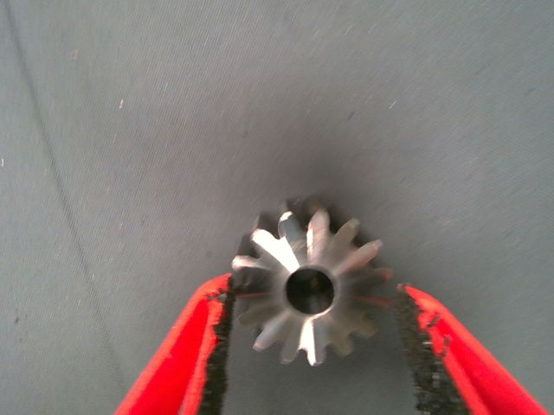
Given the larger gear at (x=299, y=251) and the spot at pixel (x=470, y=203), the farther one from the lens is the spot at pixel (x=470, y=203).
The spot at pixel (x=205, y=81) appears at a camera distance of 125mm.
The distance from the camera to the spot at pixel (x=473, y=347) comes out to 67mm.
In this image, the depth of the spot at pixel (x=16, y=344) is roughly 136mm.
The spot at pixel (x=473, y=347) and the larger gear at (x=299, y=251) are 45mm apart.
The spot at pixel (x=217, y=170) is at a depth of 131mm.
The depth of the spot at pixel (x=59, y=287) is 134mm.
